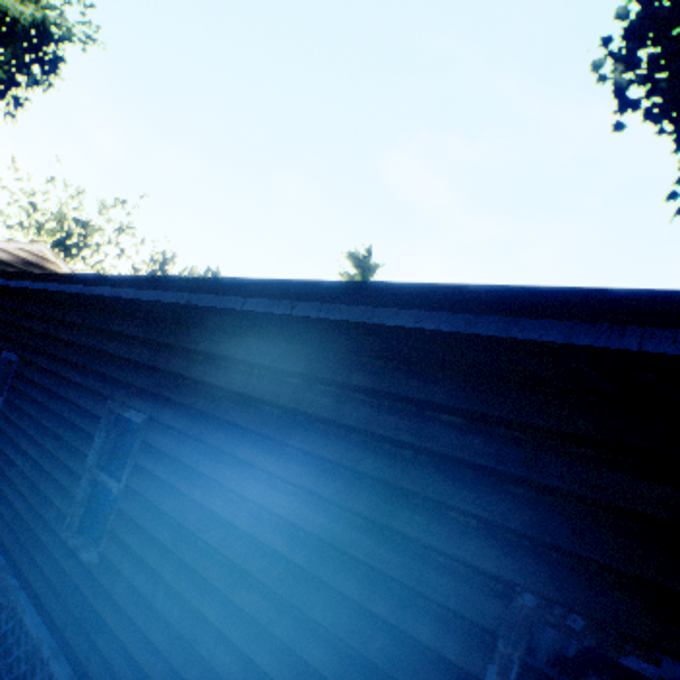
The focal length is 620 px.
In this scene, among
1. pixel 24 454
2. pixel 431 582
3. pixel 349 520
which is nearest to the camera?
pixel 431 582

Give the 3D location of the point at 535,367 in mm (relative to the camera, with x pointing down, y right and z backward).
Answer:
(131, 811, -2766)

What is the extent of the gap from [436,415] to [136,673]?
129 inches

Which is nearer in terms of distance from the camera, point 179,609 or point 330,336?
point 330,336

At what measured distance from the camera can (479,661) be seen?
282 cm

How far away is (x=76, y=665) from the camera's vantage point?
5202 mm

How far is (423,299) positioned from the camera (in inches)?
82.4

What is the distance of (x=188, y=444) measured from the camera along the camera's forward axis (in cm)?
512

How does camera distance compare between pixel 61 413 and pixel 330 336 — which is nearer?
pixel 330 336

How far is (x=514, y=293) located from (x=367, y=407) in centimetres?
214

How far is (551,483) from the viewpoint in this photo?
2922 mm

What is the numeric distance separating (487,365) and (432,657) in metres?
1.45

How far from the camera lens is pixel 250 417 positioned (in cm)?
465

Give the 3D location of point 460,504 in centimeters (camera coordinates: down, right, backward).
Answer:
(85, 60, -319)

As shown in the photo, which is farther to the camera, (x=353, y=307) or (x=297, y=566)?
(x=297, y=566)

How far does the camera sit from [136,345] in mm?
6480

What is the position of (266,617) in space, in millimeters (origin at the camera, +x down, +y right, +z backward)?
(1797, -477, -3807)

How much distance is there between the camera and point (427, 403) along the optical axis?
3564 millimetres

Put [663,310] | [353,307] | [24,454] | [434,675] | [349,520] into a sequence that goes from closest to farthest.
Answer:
[663,310], [353,307], [434,675], [349,520], [24,454]

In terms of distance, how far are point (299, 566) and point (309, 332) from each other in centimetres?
147

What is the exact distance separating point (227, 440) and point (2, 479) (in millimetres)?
5417

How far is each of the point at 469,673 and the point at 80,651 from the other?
4090 mm

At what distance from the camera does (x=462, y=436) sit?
131 inches
